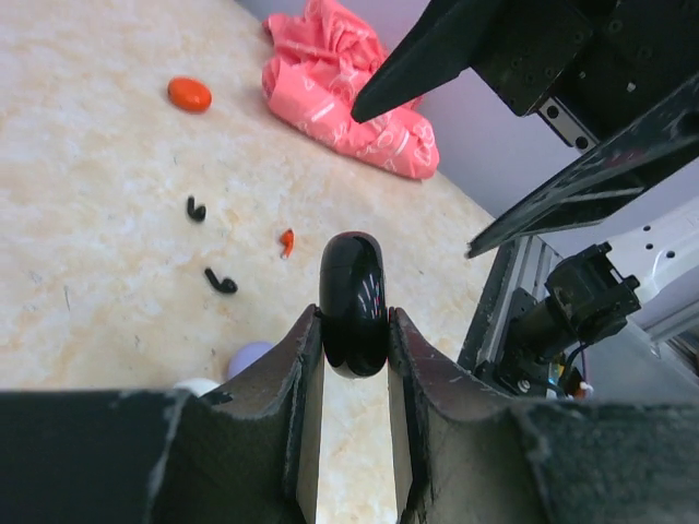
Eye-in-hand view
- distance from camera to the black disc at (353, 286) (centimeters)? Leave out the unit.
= 12.4
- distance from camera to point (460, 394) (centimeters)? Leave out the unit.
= 7.6
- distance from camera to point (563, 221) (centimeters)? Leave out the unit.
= 17.6
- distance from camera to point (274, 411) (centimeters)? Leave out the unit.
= 6.3
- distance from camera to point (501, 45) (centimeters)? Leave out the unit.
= 19.5
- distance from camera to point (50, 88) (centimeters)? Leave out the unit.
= 40.6
